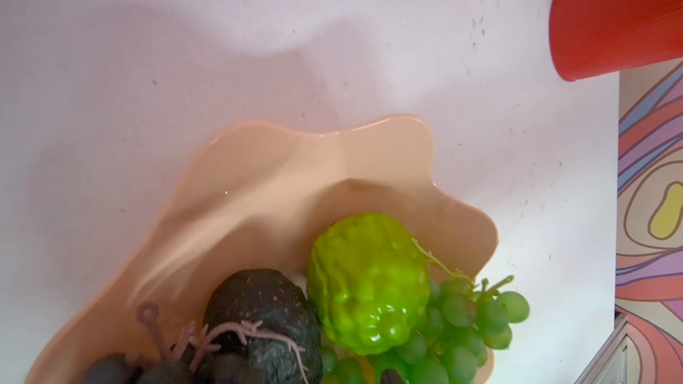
Let me check the distance from the dark avocado seen at (263, 318) to the red cup seen at (643, 20).
15.6in.
Determine whether the bumpy lime-green ball seen at (367, 282) is narrower than 2in. (Y/N)
N.
whats closer to the camera the red cup seen at (643, 20) or the dark avocado seen at (263, 318)
The dark avocado.
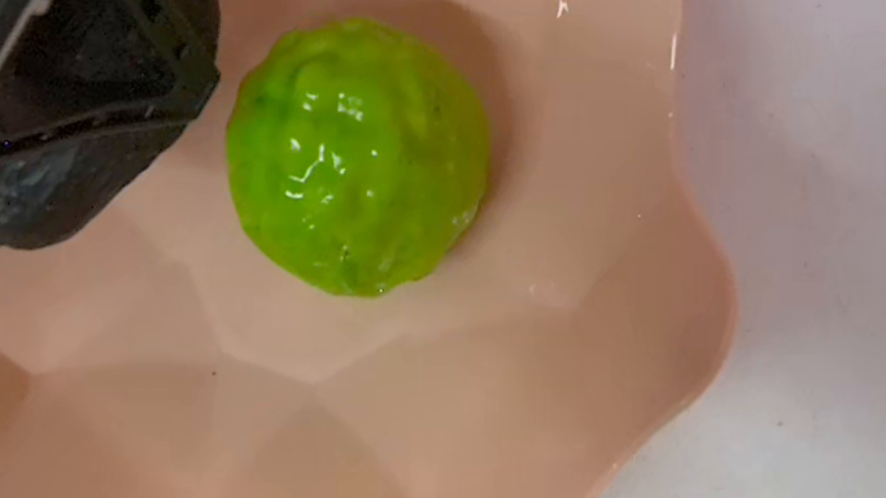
Let me check the distance from the lime-green ball seen at (361, 156) to the dark avocado seen at (39, 204).
3.3in.
Determine whether the lime-green ball seen at (361, 156) is narrower than 3.5in. (Y/N)
Y.
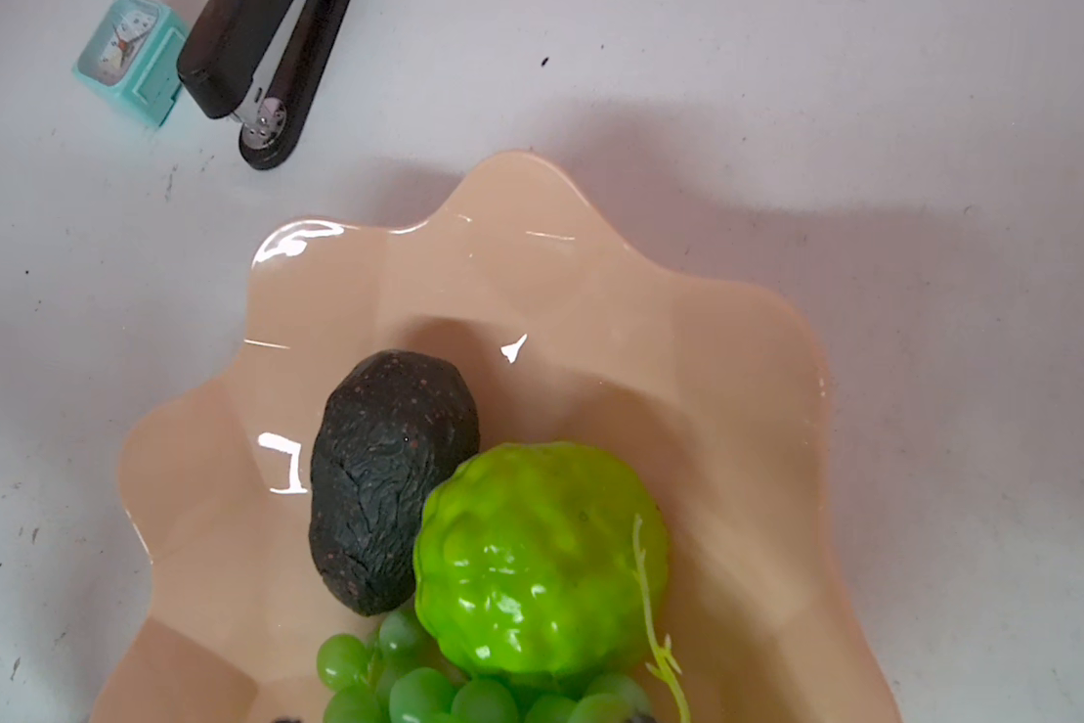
Let me check the distance from the fruit bowl seen at (728, 362) to the bumpy lime-green ball seen at (535, 567).
3.0in.
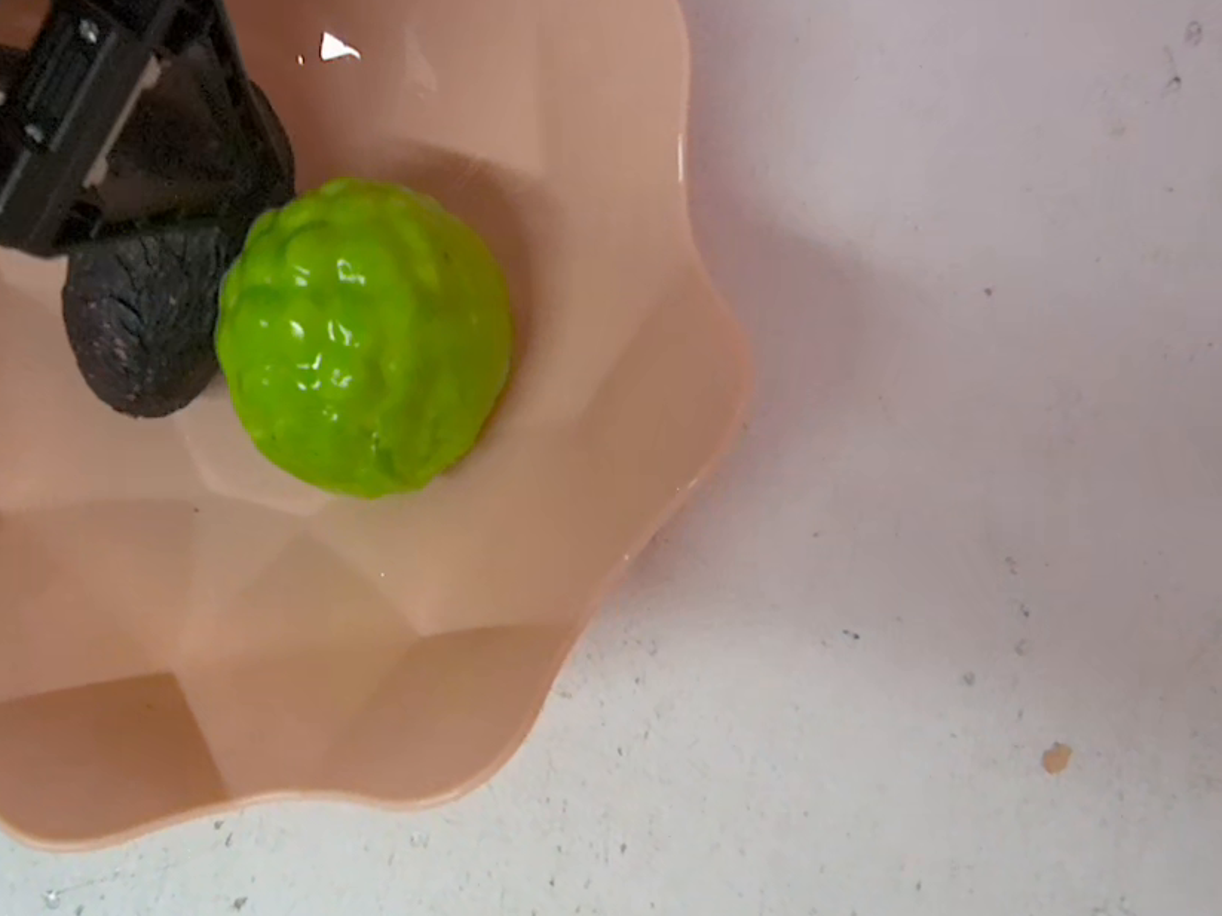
Let me check the distance from the bumpy lime-green ball seen at (360, 334) to the peach fruit bowl seen at (174, 705).
4.0in.
